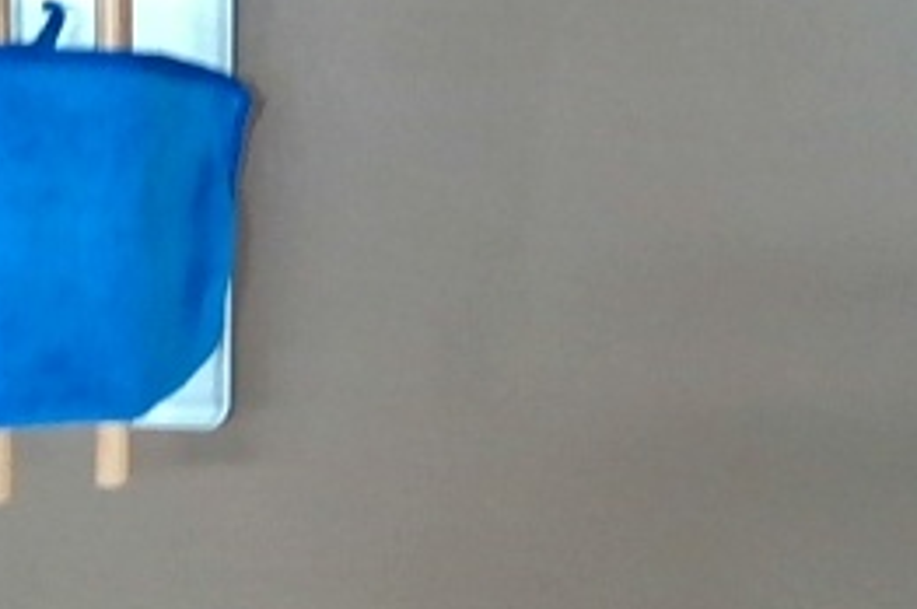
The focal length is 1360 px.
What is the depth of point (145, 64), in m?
0.552
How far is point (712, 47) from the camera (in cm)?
63.9
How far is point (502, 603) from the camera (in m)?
0.676
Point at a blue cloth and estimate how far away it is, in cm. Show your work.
Position in the image: (99, 162)
Opposite edges: (105, 54), (105, 421)
Span in the image = 421 - 54 = 367 px
Actual span ≈ 15.0 cm
Distance = focal length * actual span / span in the image = 1360 * 15.0 / 367 = 55.6 cm
